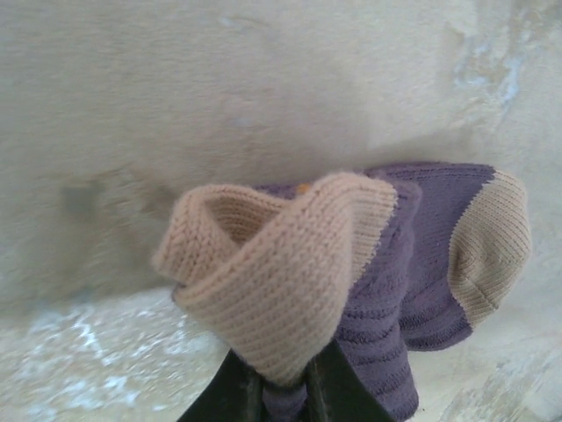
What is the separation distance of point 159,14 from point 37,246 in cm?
6.1

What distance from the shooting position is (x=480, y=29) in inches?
4.69

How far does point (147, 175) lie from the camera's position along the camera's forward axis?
87 mm

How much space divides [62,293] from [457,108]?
0.14 meters

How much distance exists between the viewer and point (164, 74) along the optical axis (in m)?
0.08

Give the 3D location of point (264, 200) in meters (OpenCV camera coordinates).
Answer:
(-0.003, -0.002, 0.078)

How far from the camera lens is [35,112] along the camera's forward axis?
72 millimetres

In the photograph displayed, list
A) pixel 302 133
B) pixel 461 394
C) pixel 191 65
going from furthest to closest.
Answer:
pixel 461 394
pixel 302 133
pixel 191 65

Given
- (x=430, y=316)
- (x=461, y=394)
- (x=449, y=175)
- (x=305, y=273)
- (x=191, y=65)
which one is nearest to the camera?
(x=305, y=273)

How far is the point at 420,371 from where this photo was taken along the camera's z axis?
19.1 cm

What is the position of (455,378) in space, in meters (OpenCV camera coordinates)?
(0.114, 0.108, 0.217)

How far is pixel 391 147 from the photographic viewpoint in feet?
0.40

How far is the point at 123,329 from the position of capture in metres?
0.10

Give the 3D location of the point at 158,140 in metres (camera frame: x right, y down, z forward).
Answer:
(-0.030, -0.017, 0.085)

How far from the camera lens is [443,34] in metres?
0.11

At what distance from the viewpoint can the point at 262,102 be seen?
93mm

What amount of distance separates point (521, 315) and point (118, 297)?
9.87 inches

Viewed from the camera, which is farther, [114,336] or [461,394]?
[461,394]

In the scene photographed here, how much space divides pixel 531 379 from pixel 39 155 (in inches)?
14.74

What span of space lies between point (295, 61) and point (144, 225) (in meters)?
0.06

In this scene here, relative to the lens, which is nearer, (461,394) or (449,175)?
(449,175)

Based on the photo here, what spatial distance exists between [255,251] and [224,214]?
22mm

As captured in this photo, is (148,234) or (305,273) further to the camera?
(148,234)
